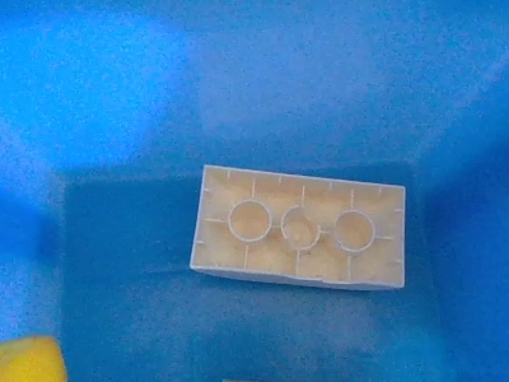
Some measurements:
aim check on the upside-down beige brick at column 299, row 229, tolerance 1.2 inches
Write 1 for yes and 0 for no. 1
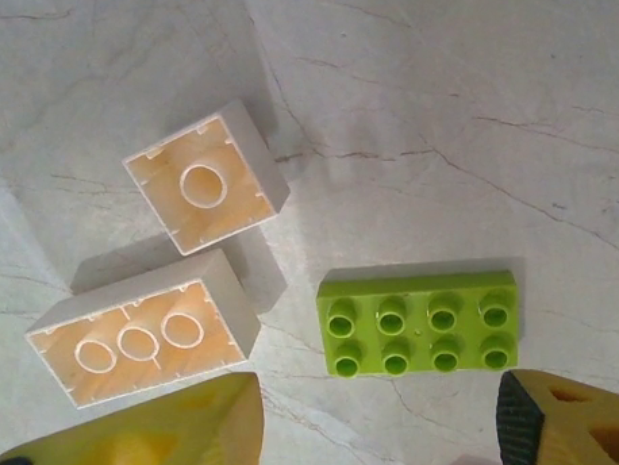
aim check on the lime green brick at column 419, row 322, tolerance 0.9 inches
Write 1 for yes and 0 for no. 0
